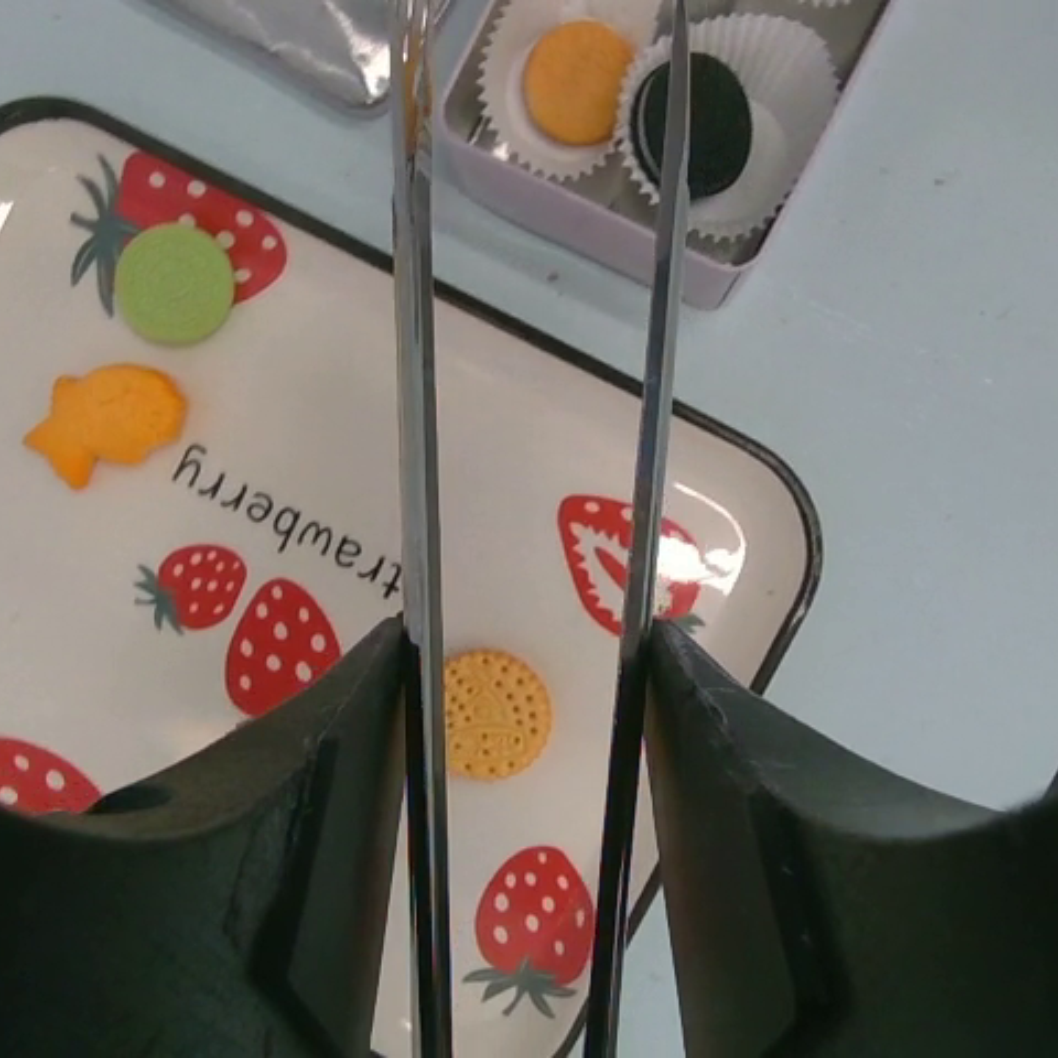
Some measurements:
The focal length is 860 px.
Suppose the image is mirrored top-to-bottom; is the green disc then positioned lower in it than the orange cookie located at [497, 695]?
yes
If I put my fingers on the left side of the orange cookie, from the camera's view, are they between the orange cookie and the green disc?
yes
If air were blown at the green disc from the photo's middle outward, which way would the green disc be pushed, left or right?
left
